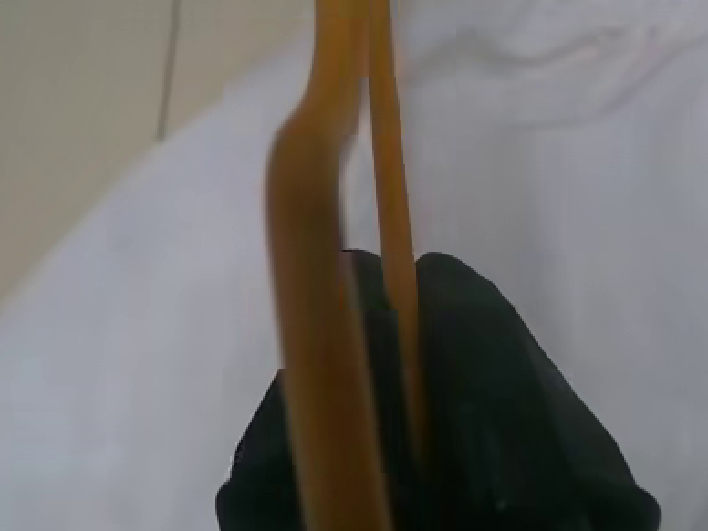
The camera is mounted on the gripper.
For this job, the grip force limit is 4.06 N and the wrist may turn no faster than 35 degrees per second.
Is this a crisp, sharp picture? No, it looks soft and somewhat blurry, especially on the thick bar closest to the camera.
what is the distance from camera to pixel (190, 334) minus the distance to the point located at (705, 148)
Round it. The extra depth of pixel (190, 334) over the point located at (705, 148) is 5 cm.
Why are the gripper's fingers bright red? They aren't red; the gripper's fingers are black.
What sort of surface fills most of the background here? A white, slightly wrinkled, cloth-like surface
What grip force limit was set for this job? 4.06 N
